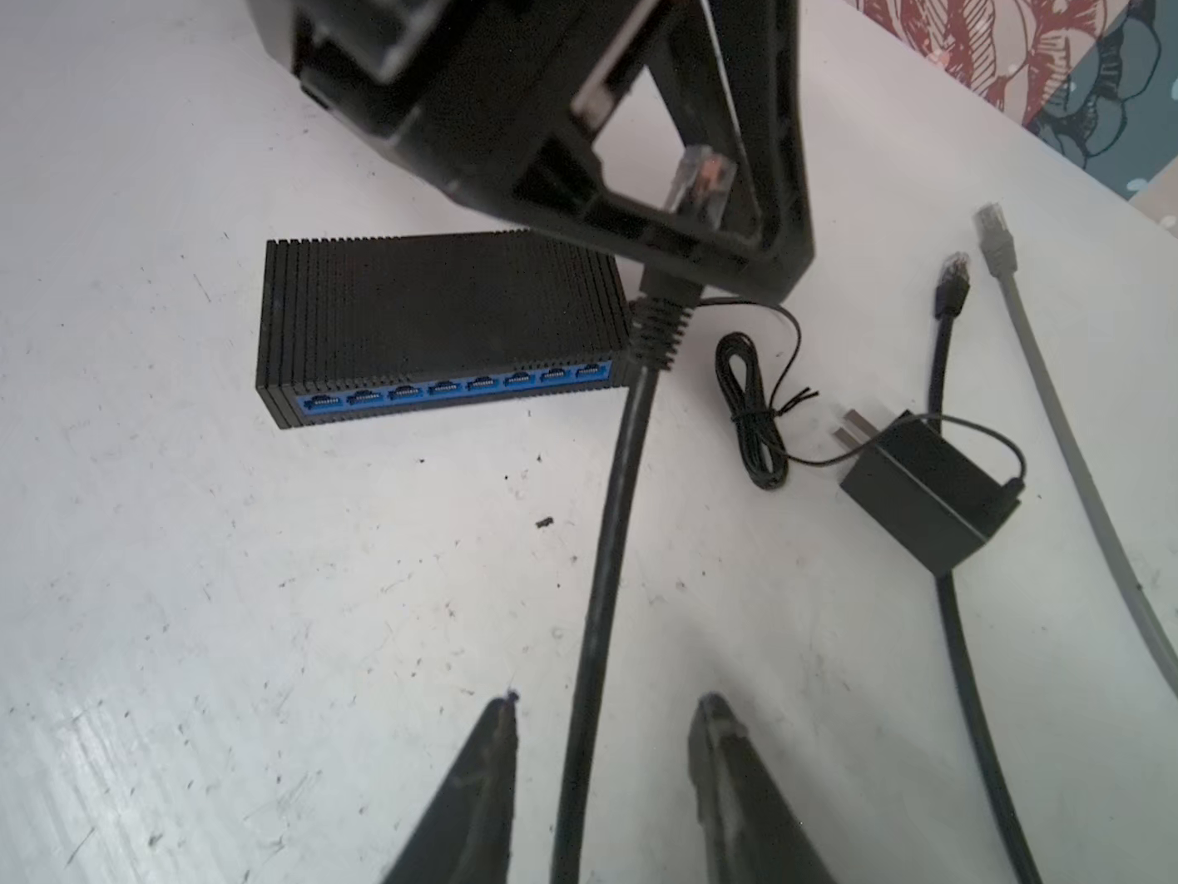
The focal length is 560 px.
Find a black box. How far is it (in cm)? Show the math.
Location: (451, 318)
Edge pixels: (437, 235), (444, 405)
Span in pixels = √((444 − 437)² + (405 − 235)²) = 170 px
Real span ≈ 6.8 cm
Distance = focal length × real span ÷ span in pixels = 560 × 6.8 ÷ 170 = 22.4 cm
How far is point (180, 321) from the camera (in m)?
0.230
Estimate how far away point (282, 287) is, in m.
0.213
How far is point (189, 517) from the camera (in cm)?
19.6
